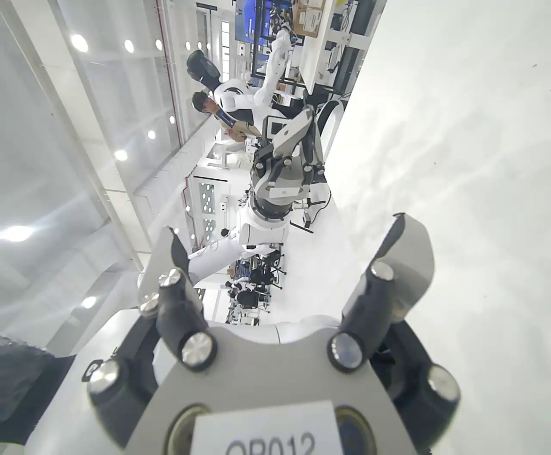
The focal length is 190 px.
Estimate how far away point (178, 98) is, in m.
4.150
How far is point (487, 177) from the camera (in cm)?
16.4
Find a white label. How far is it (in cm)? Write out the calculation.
Position in the image: (304, 428)
Edges: (194, 427), (337, 427)
Size in pixels = 337 - 194 = 143 px
Actual size: about 3.1 cm
Distance = focal length * actual size / size in pixels = 190 * 3.1 / 143 = 4.1 cm
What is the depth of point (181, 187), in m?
4.582
